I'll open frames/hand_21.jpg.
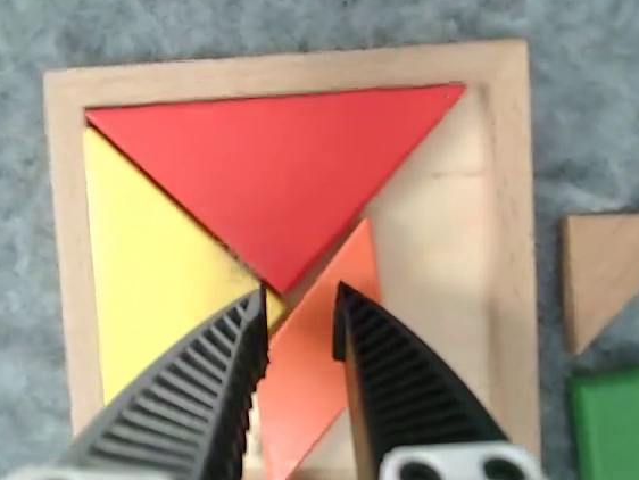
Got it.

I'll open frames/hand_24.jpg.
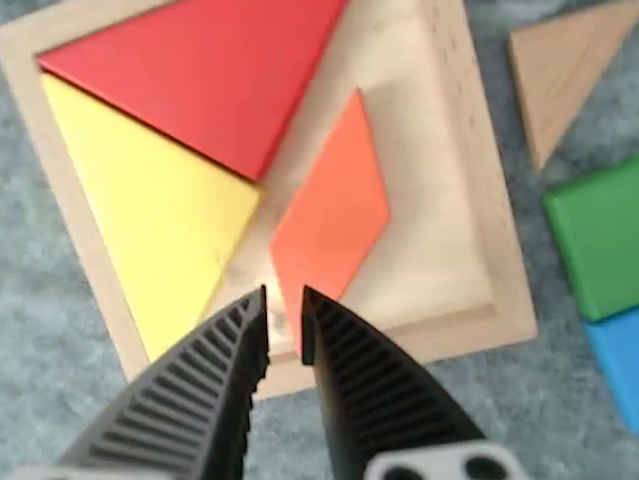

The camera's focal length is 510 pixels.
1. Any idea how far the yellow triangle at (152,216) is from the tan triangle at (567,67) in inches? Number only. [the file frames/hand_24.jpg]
4.6
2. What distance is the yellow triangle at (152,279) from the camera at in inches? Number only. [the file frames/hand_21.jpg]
5.2
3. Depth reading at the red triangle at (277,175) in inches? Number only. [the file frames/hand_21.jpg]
5.1
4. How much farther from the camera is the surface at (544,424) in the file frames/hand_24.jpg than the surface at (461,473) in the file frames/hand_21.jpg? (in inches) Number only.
3.3
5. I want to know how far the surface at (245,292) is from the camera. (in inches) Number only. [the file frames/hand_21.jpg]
5.2
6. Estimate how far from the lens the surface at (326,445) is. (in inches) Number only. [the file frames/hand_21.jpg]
5.5
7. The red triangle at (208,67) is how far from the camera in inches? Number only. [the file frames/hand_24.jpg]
5.3
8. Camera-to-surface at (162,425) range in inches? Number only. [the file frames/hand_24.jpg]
3.3
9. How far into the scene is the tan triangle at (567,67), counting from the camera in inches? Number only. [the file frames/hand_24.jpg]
5.0
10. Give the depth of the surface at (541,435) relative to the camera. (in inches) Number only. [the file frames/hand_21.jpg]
5.5
